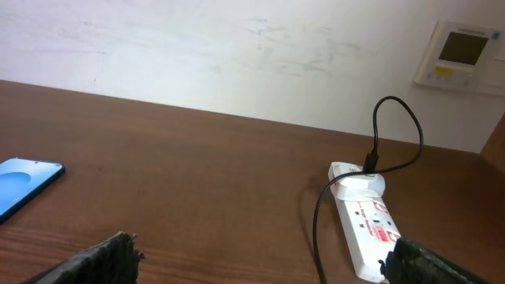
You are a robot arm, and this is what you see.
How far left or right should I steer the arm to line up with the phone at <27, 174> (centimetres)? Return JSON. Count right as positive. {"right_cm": -29.8}
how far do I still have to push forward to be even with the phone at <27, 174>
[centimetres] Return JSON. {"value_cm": 21.8}
